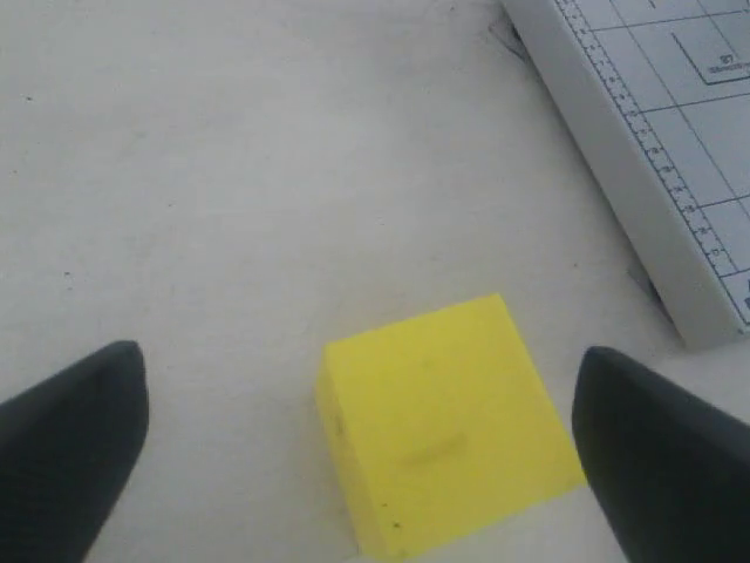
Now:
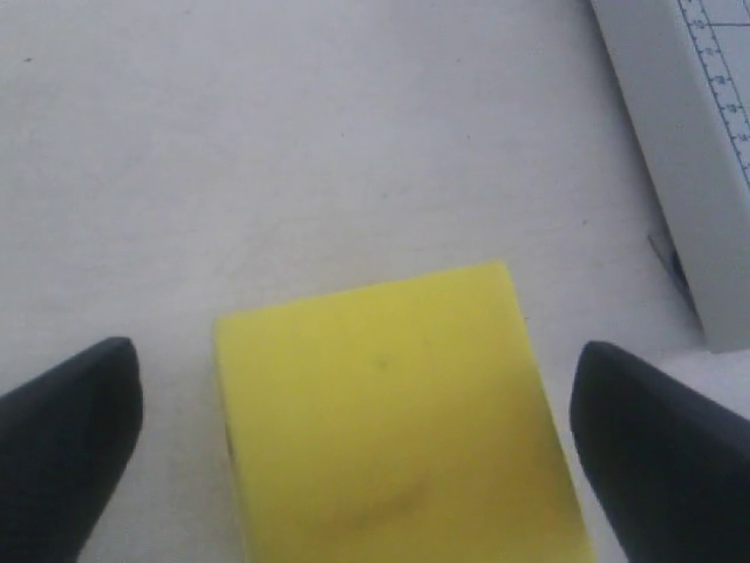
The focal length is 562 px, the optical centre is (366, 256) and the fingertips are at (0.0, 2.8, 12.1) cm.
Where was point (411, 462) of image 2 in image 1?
[453, 421]
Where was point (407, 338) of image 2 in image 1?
[440, 347]
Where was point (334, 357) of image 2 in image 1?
[396, 362]
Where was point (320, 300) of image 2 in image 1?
[383, 329]
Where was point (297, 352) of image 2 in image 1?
[374, 361]
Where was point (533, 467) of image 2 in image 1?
[535, 421]
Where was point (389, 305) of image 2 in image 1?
[426, 328]
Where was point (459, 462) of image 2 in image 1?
[484, 419]
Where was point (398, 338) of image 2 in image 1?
[434, 348]
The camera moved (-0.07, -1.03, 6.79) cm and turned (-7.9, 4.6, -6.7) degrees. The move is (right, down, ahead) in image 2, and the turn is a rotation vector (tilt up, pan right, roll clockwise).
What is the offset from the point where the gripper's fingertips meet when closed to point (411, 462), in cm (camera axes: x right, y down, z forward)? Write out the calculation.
In image 1: (453, 421)
Lens distortion: small
Corrected for the turn = (453, 421) rotated by (7.9, -4.6, 6.7) degrees = (391, 345)
Parallax in y = 345 - 462 = -117 px
Pixels from centre = 345 - 256 = 89 px
Depth = (focal length × move down - pixels from centre × move ahead) / parallax = (562 × (-1.03) - 89 × 6.79) / (-117) = (-578.86 - 604.31) / (-117) = -1183.17 / (-117) = 10.1 cm
Right of the camera = (x - centre x) × depth / focal length = (411 - 366) × 10.1 / 562 = 0.8 cm
Down from the camera = (y - centre y) × depth / focal length = (462 - 256) × 10.1 / 562 = 3.7 cm
From the fingertips = (right, down, depth) - fingertips = (0.8, 3.7, 10.1) - (0.0, 2.8, 12.1) = (0.8, 0.9, -2.0) cm
If I closed now, would that point be between the fingertips? yes
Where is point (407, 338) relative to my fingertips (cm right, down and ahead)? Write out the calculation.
In image 1: (440, 347)
Lens distortion: small
Corrected for the turn = (440, 347) rotated by (7.9, -4.6, 6.7) degrees = (387, 274)
Parallax in y = 274 - 338 = -64 px
Pixels from centre = 274 - 256 = 18 px
Depth = (focal length × move down - pixels from centre × move ahead) / parallax = (562 × (-1.03) - 18 × 6.79) / (-64) = (-578.86 - 122.22) / (-64) = -701.08 / (-64) = 11.0 cm
Right of the camera = (x - centre x) × depth / focal length = (407 - 366) × 11.0 / 562 = 0.8 cm
Down from the camera = (y - centre y) × depth / focal length = (338 - 256) × 11.0 / 562 = 1.6 cm
From the fingertips = (right, down, depth) - fingertips = (0.8, 1.6, 11.0) - (0.0, 2.8, 12.1) = (0.8, -1.2, -1.1) cm
If I closed now, would that point be between the fingertips? maybe
